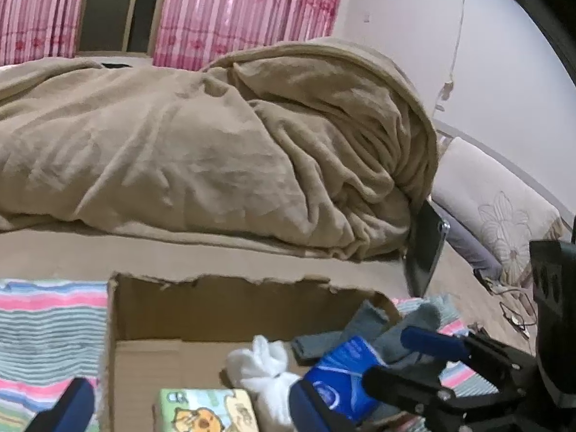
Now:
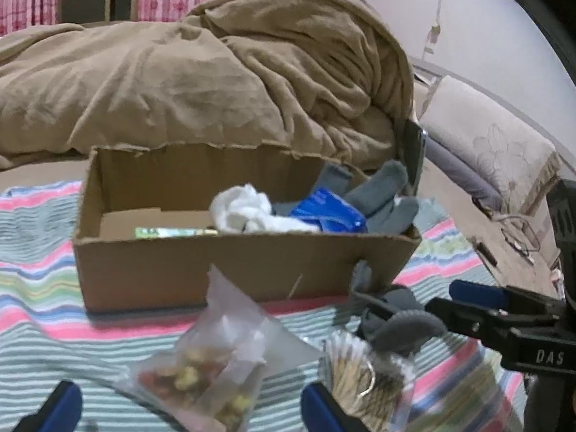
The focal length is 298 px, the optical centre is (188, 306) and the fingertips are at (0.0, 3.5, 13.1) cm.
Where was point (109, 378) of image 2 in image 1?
out of view
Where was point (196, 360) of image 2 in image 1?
out of view
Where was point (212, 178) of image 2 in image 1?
[242, 308]
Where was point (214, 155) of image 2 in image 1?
[249, 289]
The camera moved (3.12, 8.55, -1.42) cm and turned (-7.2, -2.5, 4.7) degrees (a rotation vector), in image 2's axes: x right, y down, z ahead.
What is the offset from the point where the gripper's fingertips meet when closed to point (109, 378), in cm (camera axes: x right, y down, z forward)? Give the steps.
Same point in image 1: out of view, so can't triangulate
Estimated depth ≈ 15.5 cm
Right of the camera ≈ -4.3 cm
Down from the camera ≈ 3.9 cm
From the fingertips = (right, down, depth) − fingertips = (-4.3, 3.9, 15.5) − (0.0, 3.5, 13.1) = (-4.3, 0.4, 2.4) cm
Between the fingers? no
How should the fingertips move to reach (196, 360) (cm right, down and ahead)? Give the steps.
Same point in image 1: out of view, so can't triangulate
Estimated depth ≈ 12.6 cm
Right of the camera = (x − centre x) × depth / focal length = (196 − 188) × 12.6 / 298 = 0.3 cm
Down from the camera = (y − centre y) × depth / focal length = (360 − 306) × 12.6 / 298 = 2.3 cm
From the fingertips = (right, down, depth) − fingertips = (0.3, 2.3, 12.6) − (0.0, 3.5, 13.1) = (0.3, -1.2, -0.5) cm
Between the fingers? maybe
